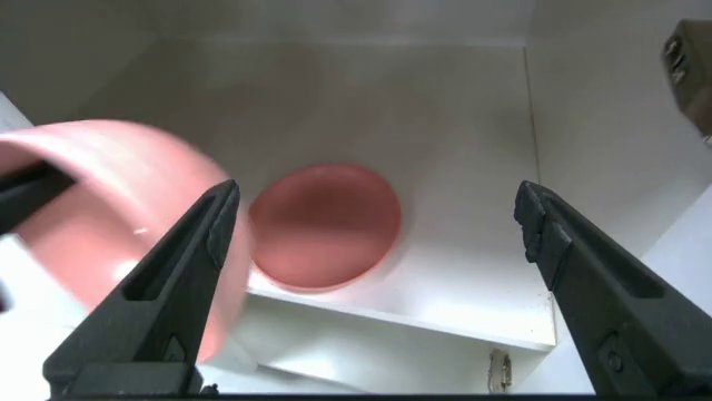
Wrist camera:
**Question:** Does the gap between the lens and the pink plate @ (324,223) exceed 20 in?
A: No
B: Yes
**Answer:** A

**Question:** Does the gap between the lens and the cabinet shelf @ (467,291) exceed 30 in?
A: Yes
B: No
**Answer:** B

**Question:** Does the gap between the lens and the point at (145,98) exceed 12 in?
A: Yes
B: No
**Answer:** A

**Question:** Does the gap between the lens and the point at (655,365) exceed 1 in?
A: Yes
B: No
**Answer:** A

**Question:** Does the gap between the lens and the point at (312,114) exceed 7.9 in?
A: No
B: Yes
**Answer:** B

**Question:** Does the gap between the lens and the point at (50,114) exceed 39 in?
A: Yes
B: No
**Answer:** B

